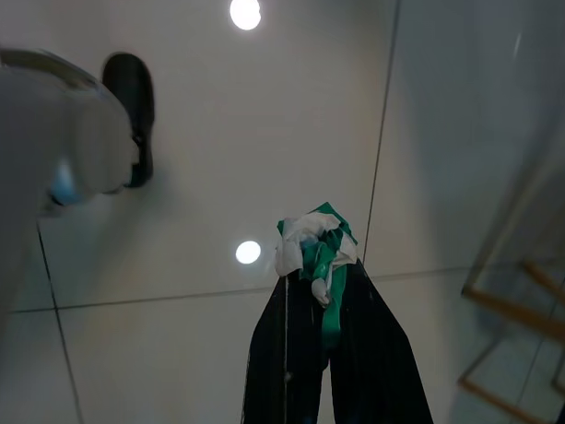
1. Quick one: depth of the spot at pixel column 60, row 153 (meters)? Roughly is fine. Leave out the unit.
0.21
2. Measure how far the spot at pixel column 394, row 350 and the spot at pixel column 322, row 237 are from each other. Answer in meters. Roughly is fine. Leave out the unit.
0.03
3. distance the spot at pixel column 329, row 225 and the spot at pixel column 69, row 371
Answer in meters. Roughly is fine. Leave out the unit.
0.72
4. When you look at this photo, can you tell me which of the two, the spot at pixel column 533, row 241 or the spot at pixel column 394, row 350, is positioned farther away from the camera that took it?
spot at pixel column 533, row 241
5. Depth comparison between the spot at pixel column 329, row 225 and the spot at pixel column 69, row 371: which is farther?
spot at pixel column 69, row 371
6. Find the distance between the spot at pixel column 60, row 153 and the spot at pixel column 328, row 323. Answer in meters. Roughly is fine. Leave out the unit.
0.20
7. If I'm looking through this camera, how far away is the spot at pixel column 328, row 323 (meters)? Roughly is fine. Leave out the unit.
0.07
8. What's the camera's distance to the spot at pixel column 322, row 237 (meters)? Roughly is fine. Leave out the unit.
0.09
